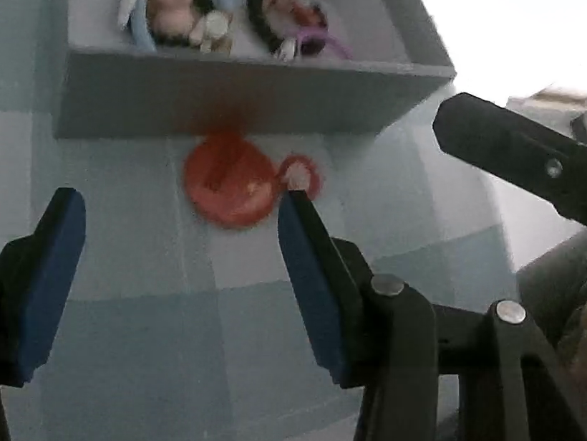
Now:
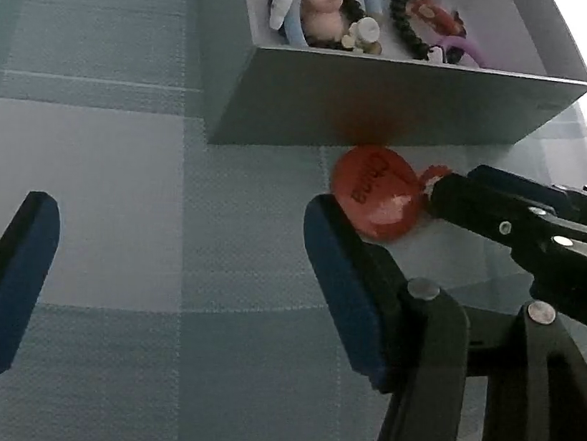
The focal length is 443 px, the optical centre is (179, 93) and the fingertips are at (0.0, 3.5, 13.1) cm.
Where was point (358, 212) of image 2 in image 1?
[212, 200]
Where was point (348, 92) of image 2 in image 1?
[191, 88]
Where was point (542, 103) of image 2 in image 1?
[402, 92]
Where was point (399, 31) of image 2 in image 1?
[255, 25]
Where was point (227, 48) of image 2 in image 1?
[59, 49]
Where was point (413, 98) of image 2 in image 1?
[262, 91]
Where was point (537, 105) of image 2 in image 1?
[397, 94]
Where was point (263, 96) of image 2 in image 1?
[100, 94]
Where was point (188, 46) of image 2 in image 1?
[42, 45]
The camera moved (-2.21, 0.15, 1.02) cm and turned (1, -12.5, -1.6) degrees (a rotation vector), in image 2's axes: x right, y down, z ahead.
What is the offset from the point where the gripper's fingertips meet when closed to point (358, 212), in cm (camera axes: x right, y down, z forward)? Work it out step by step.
In image 1: (212, 200)
Lens distortion: too large to triangulate
Estimated depth ≈ 15.7 cm
Right of the camera ≈ 6.9 cm
Down from the camera ≈ 4.6 cm
Offset = (right, down, depth) − fingertips = (6.9, 4.6, 15.7) − (0.0, 3.5, 13.1) = (6.9, 1.1, 2.6) cm
Between the fingers? no
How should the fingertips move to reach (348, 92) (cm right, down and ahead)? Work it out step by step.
In image 1: (191, 88)
Lens distortion: too large to triangulate
Estimated depth ≈ 13.7 cm
Right of the camera ≈ 5.5 cm
Down from the camera ≈ 0.0 cm
Offset = (right, down, depth) − fingertips = (5.5, 0.0, 13.7) − (0.0, 3.5, 13.1) = (5.5, -3.5, 0.6) cm
Between the fingers? no
